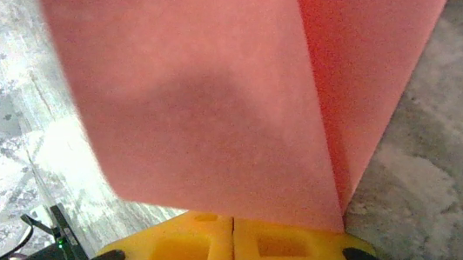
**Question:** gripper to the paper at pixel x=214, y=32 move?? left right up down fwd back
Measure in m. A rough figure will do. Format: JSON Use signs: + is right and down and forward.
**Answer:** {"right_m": 0.00, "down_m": -0.06, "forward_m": -0.02}

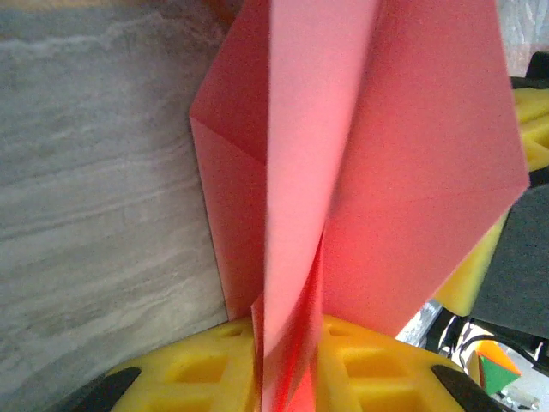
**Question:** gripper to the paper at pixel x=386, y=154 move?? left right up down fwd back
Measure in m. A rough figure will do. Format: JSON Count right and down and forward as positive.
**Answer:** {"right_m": 0.02, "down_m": -0.05, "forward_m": 0.00}

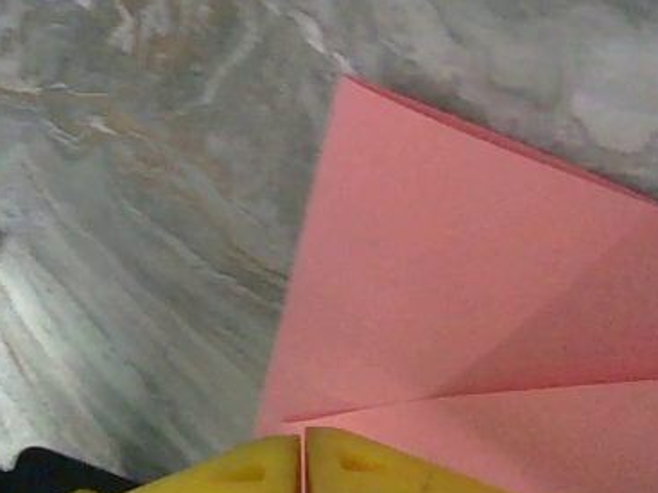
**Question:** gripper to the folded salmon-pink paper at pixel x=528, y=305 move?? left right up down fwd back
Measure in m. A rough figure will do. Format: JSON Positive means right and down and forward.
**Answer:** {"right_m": 0.03, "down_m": -0.02, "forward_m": 0.01}

